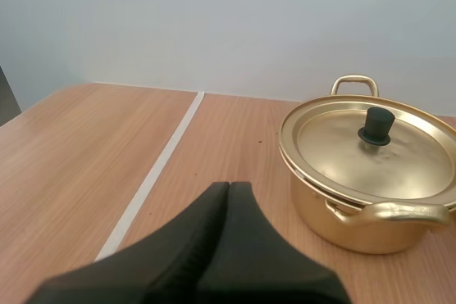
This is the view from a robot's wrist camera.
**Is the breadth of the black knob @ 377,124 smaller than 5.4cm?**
Yep

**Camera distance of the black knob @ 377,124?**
10.5in.

